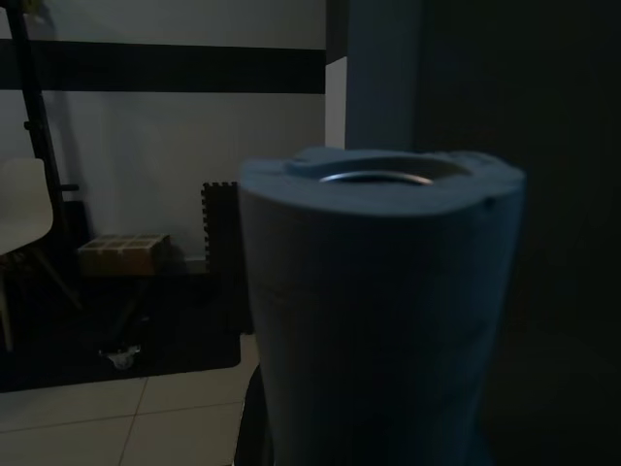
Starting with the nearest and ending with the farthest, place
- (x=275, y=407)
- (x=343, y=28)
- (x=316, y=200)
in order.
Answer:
(x=316, y=200) < (x=275, y=407) < (x=343, y=28)

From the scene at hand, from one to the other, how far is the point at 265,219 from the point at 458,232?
31 millimetres

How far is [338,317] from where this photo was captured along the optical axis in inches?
2.52

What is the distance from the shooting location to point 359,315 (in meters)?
0.063

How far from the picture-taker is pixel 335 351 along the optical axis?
67mm

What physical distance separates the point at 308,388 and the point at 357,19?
24.38 inches

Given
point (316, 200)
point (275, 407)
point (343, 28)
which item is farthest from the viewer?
point (343, 28)

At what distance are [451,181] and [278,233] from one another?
35 millimetres

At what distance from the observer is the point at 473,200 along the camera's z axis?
2.42 inches

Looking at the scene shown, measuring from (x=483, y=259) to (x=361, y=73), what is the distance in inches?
23.65

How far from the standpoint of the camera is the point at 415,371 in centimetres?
6.6

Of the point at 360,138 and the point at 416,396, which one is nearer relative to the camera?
the point at 416,396

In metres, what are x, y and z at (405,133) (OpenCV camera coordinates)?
(0.153, -0.162, 0.645)

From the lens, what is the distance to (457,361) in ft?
0.222

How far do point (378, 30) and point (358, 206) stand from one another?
61.7cm

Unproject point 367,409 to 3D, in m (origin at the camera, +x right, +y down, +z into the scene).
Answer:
(0.010, 0.031, 0.069)

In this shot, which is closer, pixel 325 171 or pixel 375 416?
pixel 375 416

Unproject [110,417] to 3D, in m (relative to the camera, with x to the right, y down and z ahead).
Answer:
(-0.612, 0.561, 1.189)

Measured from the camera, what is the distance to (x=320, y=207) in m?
0.060

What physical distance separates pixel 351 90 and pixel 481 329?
597 millimetres

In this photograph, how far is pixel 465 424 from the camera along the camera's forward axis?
7.5cm

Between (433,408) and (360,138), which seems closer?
(433,408)

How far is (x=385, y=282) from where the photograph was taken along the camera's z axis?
6.1cm
